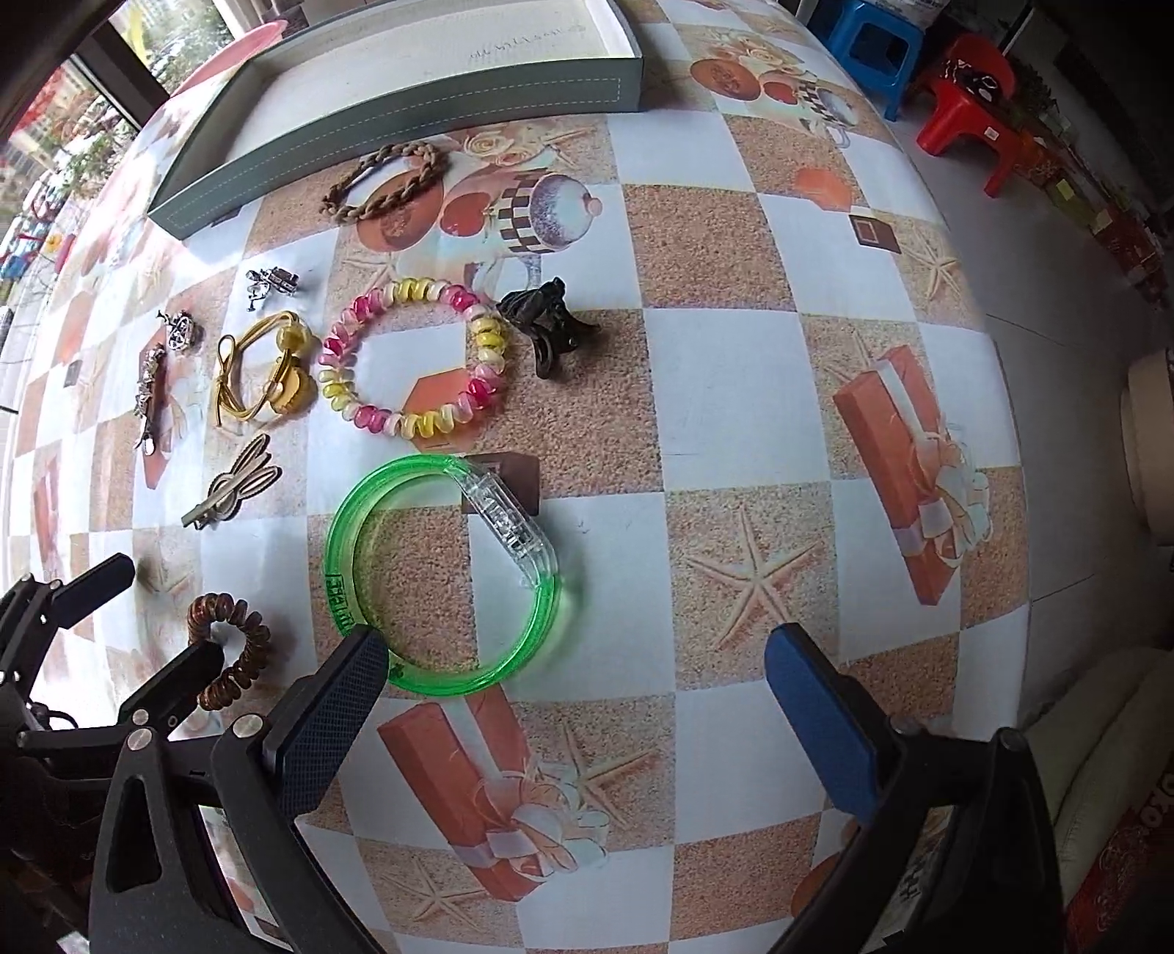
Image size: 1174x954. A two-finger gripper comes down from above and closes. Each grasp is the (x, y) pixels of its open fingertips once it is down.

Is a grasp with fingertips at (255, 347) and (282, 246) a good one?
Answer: Yes

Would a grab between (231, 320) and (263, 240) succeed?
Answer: No

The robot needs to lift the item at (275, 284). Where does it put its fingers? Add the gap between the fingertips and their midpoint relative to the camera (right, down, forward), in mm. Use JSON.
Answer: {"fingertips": [[269, 325], [285, 257]], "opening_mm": 38, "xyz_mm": [-133, -95, 153]}

